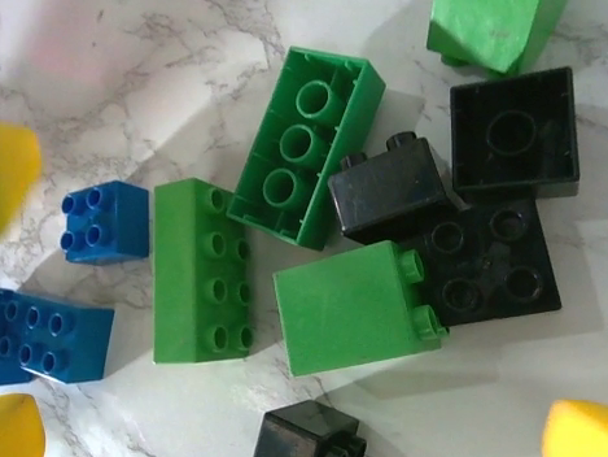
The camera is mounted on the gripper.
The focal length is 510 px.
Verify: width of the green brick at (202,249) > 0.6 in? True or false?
true
